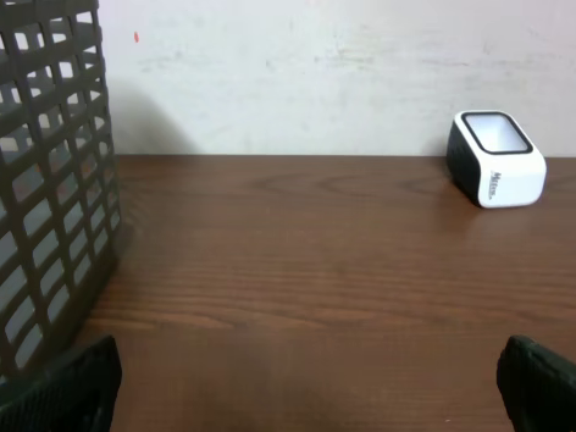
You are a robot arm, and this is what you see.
- depth of point <153, 259>
(Unit: cm)
= 39.1
- If I drew a straight line from point <497, 302> to point <139, 161>, how long would it be? (Unit: cm)
= 49.5
- In this image, is point <504, 262> over 30 centimetres away from the camera? True or false?
= True
- Depth to point <313, 81>, please. (Unit: cm)
= 55.3
- From where this photo was taken, how far away is point <139, 161>? (Unit: cm)
= 58.6
